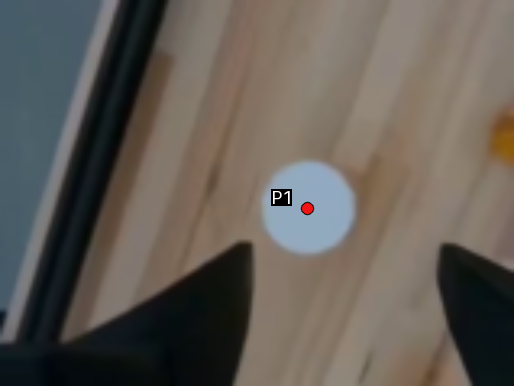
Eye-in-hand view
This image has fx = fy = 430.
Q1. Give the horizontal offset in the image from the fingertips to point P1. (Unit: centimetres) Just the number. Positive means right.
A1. -1.5

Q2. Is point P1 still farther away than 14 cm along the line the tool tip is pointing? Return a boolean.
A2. false

